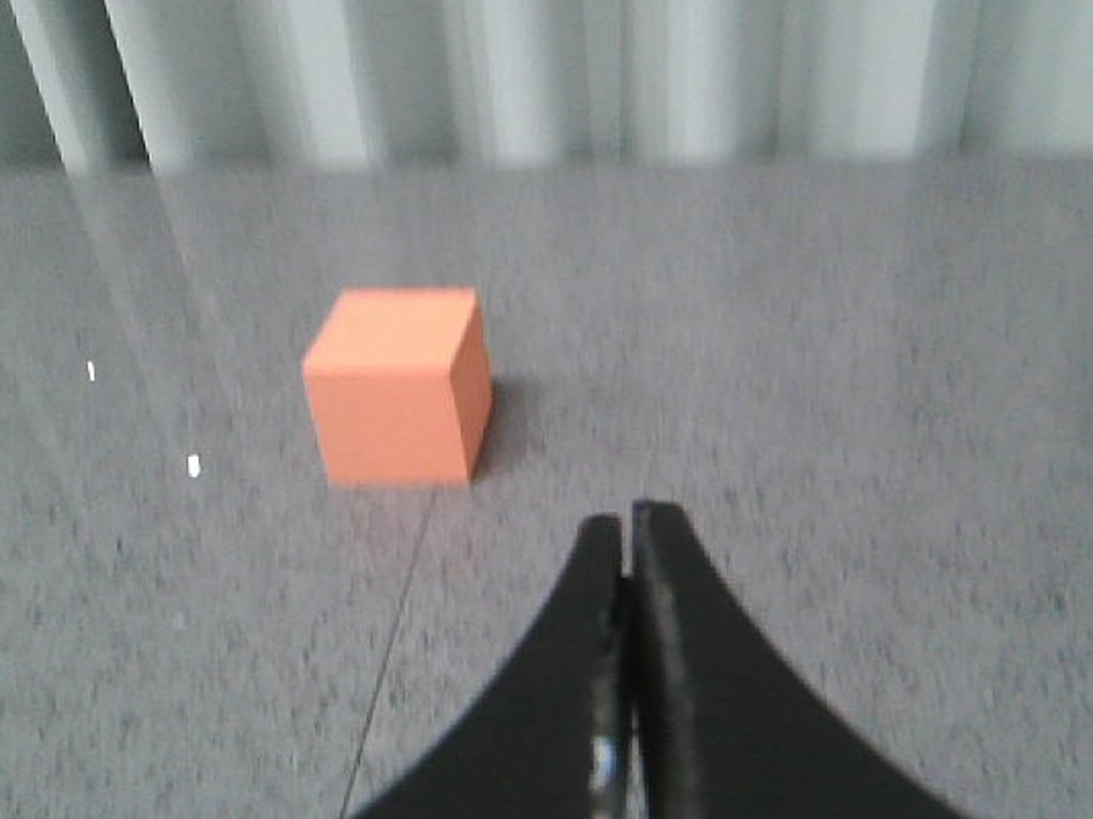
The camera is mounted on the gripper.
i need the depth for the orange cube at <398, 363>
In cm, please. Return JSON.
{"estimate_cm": 40.4}

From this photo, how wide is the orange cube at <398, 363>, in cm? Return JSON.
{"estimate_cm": 8.2}

